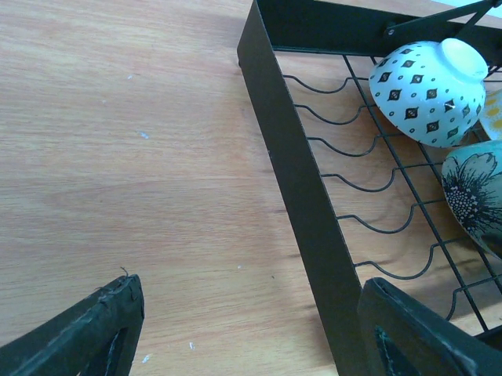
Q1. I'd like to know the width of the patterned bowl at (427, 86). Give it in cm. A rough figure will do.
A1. 10 cm

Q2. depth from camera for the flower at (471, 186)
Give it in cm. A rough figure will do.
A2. 25 cm

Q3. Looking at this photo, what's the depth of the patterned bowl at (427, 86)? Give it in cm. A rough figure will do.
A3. 27 cm

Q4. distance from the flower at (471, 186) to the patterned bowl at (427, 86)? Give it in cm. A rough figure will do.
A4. 9 cm

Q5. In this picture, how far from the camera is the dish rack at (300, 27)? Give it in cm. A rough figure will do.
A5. 28 cm

